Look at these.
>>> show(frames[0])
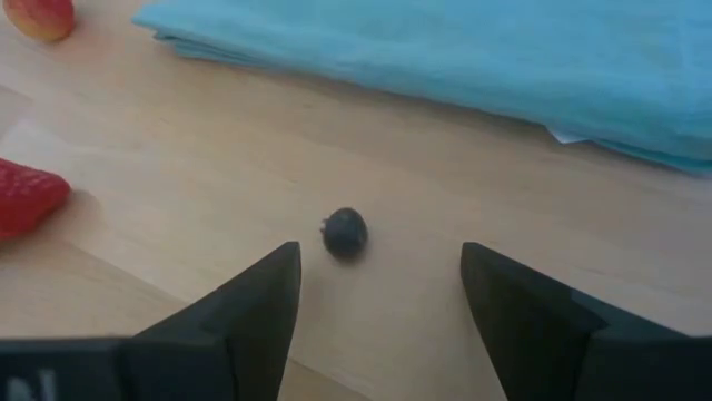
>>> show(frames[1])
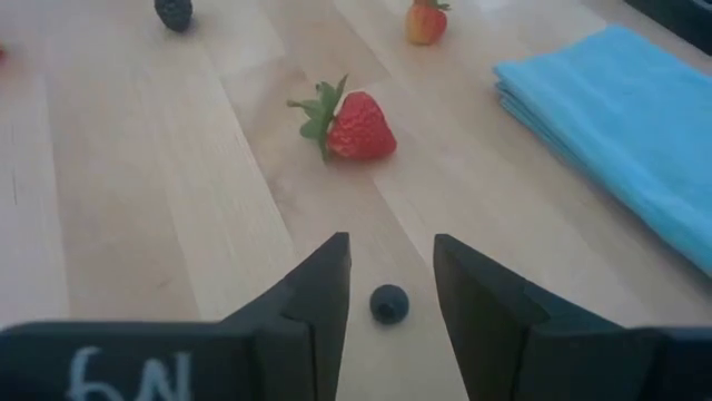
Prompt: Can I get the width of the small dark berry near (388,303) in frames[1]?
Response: 1.5 centimeters

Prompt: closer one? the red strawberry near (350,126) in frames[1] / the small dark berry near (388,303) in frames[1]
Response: the small dark berry

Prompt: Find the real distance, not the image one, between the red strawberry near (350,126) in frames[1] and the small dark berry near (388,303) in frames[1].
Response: 7.7 centimeters

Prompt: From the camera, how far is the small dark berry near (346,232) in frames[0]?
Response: 11.6 centimeters

